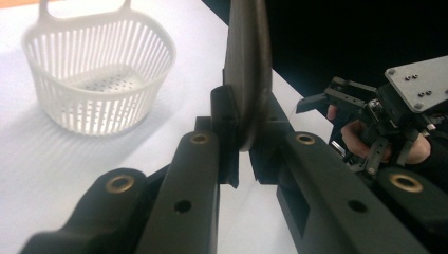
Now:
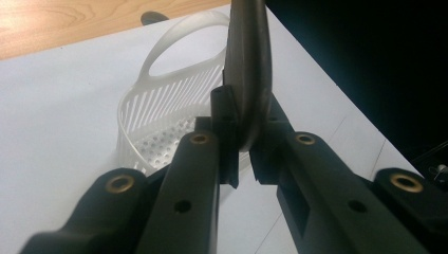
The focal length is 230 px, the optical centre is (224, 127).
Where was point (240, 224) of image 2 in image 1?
[162, 156]
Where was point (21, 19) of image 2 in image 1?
out of view
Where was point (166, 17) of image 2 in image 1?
out of view
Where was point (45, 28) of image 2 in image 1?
out of view
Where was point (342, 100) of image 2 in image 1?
hidden
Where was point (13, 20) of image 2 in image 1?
out of view
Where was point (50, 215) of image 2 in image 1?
out of view
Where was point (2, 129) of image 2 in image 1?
out of view
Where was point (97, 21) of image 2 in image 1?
out of view
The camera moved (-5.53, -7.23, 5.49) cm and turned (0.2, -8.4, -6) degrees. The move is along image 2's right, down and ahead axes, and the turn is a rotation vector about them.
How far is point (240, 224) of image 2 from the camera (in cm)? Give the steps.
Match in image 1: (162, 156)
Lens distortion: small
Corrected for the turn = (162, 156) rotated by (-0.2, 8.4, 6) degrees = (194, 151)
Shift in y = 151 - 224 = -73 px
Pixels from centre = 151 - 127 = 24 px
Depth = (focal length × move down - pixels from centre × move ahead) / shift = (230 × (-7.23) - 24 × 5.49) / (-73) = (-1662.9 - 131.76) / (-73) = -1794.66 / (-73) = 24.6 cm
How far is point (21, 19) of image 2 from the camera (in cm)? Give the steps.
Match in image 1: out of view, so can't triangulate
Depth by eye ≈ 25.3 cm
